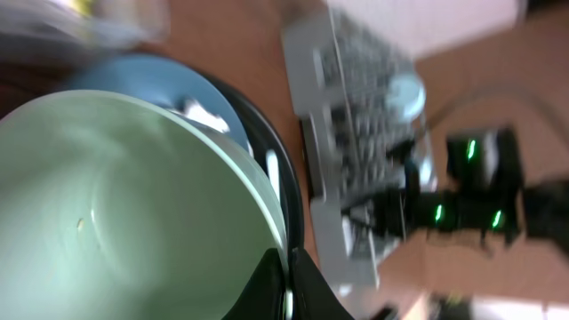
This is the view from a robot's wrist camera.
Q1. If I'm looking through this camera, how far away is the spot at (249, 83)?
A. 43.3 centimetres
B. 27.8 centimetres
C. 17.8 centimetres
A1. A. 43.3 centimetres

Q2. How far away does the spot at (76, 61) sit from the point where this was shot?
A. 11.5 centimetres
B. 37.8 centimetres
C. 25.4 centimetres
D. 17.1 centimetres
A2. C. 25.4 centimetres

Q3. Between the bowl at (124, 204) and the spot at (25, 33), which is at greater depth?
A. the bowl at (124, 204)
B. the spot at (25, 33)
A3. B. the spot at (25, 33)

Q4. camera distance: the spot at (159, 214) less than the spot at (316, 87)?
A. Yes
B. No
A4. A. Yes

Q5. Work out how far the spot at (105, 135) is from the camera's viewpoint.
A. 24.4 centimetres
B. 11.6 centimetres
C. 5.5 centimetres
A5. B. 11.6 centimetres

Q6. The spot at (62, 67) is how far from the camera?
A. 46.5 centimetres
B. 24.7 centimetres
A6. B. 24.7 centimetres

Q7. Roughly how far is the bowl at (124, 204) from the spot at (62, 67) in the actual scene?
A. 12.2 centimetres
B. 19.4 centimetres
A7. B. 19.4 centimetres

